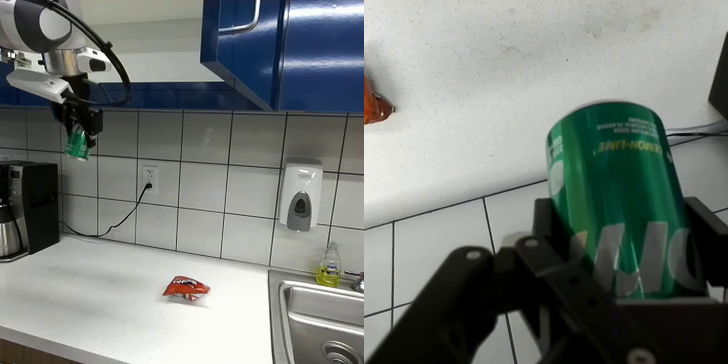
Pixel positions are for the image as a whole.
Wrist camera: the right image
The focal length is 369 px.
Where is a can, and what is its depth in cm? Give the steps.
Position in the image: (616, 162)
Opposite edges: (562, 220), (680, 188)
Size in the image = √((680 − 562)² + (220 − 188)²) = 122 px
Actual size ≈ 4.8 cm
Depth = focal length × actual size / size in the image = 369 × 4.8 / 122 = 14.5 cm
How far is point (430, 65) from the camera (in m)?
0.58
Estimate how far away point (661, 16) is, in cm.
62.6
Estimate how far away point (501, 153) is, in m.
0.76
